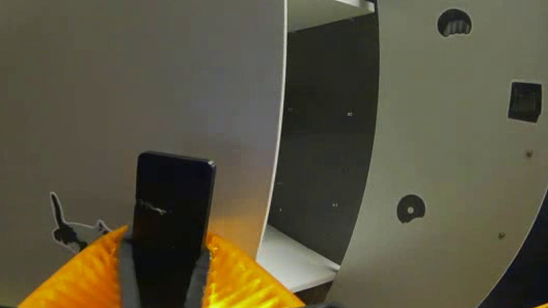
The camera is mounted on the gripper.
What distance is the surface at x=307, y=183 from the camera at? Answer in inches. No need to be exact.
23
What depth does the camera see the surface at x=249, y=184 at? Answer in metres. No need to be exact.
0.16
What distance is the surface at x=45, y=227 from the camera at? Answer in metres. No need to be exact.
0.17
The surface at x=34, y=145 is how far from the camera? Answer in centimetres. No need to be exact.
16
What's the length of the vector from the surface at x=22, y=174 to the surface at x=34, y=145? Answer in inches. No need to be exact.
1
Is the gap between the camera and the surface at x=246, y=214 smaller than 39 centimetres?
Yes.
